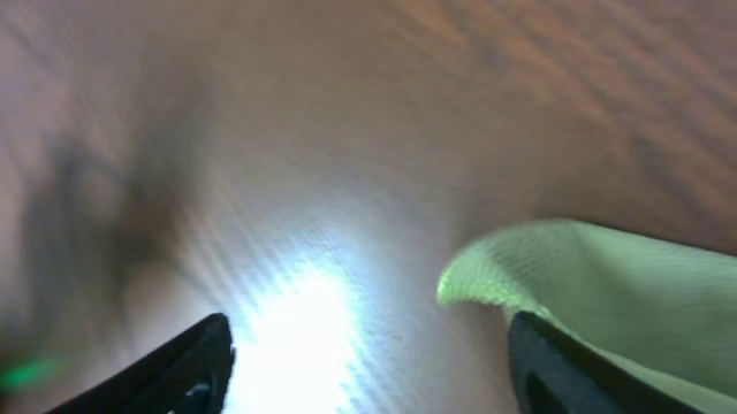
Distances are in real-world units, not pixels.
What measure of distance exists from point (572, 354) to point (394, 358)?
0.363 feet

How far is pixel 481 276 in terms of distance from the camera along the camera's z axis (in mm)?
158

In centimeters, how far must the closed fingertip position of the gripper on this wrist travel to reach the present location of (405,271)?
8.0

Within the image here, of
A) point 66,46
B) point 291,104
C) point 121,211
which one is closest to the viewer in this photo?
point 291,104

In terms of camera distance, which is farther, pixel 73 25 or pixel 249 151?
pixel 73 25

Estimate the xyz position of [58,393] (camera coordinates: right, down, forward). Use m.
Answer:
(-0.196, 0.121, 0.237)

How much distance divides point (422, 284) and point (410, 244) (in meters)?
0.019

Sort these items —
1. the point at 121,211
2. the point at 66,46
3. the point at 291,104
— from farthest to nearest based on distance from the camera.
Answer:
the point at 66,46
the point at 121,211
the point at 291,104

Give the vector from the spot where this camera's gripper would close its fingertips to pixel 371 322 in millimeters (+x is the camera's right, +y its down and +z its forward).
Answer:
(3, 20, 80)

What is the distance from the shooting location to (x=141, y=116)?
24.4cm

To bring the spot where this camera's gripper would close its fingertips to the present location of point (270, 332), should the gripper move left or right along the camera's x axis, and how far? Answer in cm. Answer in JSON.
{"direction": "left", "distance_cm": 4.9}

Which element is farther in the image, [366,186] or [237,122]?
[237,122]

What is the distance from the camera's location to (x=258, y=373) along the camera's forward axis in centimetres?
19.1

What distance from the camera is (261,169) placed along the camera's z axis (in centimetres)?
20.7

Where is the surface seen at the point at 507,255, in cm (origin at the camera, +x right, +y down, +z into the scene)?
(5.9, 2.1, 15.5)

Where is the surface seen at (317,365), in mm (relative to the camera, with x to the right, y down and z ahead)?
(-23, 78, 181)

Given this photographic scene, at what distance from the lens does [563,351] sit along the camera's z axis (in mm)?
71

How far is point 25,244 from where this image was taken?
26.7 cm

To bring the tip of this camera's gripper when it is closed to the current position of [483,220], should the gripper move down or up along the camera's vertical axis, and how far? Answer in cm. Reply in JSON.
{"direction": "up", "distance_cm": 2.8}

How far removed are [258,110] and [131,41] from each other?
126 mm

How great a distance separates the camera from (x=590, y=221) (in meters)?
0.150

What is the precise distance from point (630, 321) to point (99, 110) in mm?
329

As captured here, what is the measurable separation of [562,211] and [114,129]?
275 mm

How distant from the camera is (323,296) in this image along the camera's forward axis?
0.185m

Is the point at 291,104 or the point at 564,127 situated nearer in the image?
the point at 564,127

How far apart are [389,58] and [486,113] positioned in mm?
57

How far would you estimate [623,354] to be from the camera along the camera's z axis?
139mm
